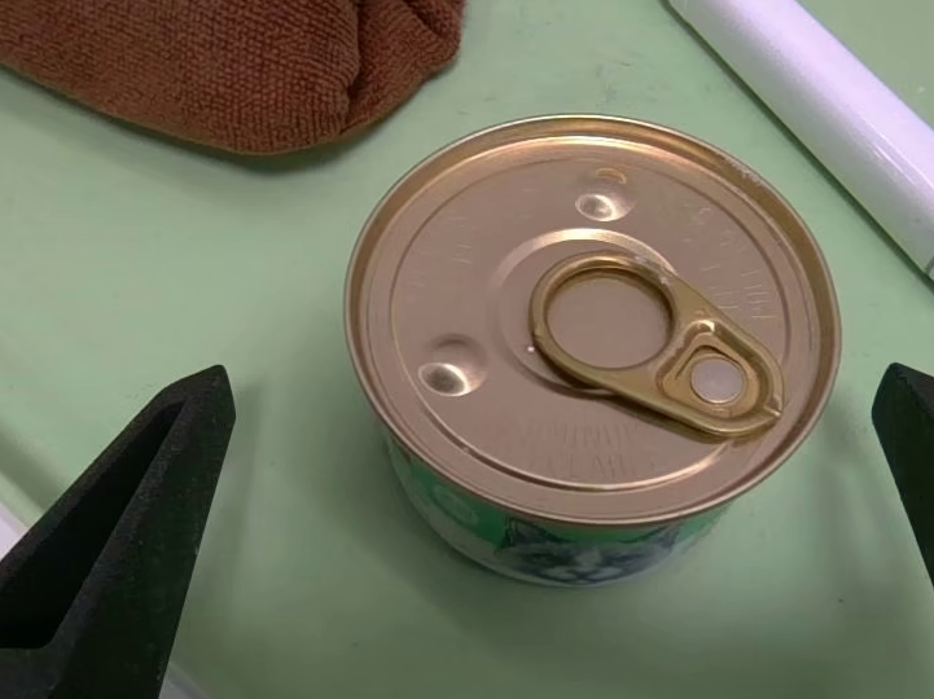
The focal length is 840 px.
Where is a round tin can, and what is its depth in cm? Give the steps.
Pixel: (595, 311)
Endpoints: (383, 421), (819, 251)
Size in the image = sqrt((819 - 383)^2 + (421 - 251)^2) = 468 px
True size: about 6.6 cm
Distance = focal length * true size / size in the image = 840 * 6.6 / 468 = 11.8 cm
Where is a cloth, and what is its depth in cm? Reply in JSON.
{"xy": [244, 52], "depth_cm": 14.4}
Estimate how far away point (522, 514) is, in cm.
10.3
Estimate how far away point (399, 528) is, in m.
0.14
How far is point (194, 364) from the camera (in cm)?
15.1
